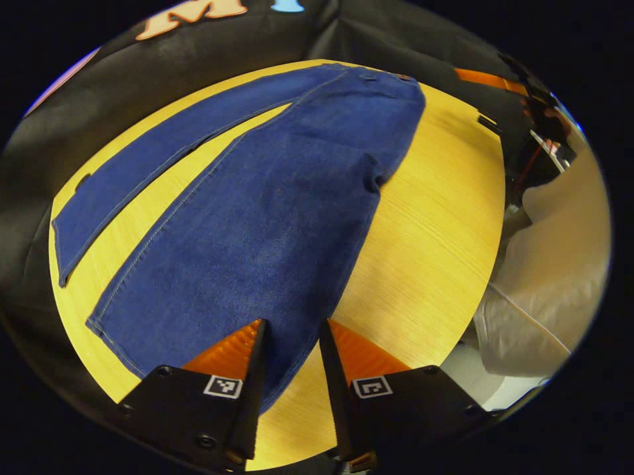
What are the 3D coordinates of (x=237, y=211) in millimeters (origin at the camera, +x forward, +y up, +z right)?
(184, 28, -73)

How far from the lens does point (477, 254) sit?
0.172 metres

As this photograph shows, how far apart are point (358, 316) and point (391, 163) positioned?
18.3 cm

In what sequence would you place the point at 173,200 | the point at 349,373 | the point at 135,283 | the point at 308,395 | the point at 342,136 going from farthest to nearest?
the point at 342,136 > the point at 173,200 > the point at 135,283 > the point at 308,395 > the point at 349,373

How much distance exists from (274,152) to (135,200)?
0.189m

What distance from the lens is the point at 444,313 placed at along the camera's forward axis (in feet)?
0.474

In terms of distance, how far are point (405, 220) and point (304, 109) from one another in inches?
9.27

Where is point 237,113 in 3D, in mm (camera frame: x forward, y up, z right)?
(265, 227, -120)

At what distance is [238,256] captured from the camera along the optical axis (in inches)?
6.42

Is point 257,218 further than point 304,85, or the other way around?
point 304,85

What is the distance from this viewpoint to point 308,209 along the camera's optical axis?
0.187 m

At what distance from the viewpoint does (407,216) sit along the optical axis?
0.183m

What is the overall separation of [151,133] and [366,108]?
378mm

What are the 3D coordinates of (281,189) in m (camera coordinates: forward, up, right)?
(0.195, 0.053, -0.033)

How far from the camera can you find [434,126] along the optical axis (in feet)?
0.889

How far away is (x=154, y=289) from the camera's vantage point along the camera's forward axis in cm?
14.5

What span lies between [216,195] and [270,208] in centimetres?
6.2

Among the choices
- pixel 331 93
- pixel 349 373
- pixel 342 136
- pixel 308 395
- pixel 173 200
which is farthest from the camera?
pixel 331 93

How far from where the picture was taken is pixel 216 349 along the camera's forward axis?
8.9 centimetres

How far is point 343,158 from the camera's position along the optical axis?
0.706 ft

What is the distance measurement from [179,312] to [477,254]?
0.287 m

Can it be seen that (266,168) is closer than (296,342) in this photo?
No

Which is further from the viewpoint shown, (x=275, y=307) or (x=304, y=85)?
(x=304, y=85)
